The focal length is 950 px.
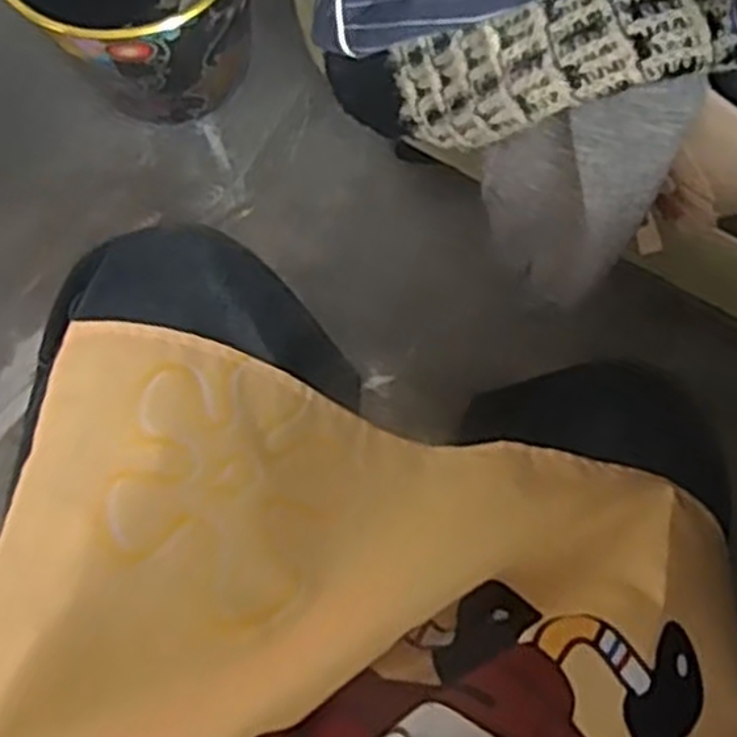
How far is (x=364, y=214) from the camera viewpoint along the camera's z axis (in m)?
0.783

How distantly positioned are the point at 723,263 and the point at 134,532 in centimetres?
43.8

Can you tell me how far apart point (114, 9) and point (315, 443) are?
1.464ft

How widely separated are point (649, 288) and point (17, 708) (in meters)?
0.524

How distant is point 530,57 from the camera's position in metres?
0.422

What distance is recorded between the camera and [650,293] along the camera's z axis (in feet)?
2.434

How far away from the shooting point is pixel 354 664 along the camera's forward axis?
469 mm

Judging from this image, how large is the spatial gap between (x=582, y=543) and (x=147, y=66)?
434 mm

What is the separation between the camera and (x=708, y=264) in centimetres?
66.6

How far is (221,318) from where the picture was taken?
54.0 cm

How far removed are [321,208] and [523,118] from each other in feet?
1.207

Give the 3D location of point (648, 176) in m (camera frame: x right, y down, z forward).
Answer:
(0.138, -0.097, 0.459)

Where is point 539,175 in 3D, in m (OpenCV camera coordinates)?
(0.095, -0.110, 0.518)

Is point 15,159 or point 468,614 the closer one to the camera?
point 468,614

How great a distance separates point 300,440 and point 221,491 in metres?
0.061

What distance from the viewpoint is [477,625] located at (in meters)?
0.510

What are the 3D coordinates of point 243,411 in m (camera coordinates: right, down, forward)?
(-0.068, 0.020, 0.524)

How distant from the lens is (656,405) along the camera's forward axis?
2.078 feet

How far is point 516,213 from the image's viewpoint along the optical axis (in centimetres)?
56.4
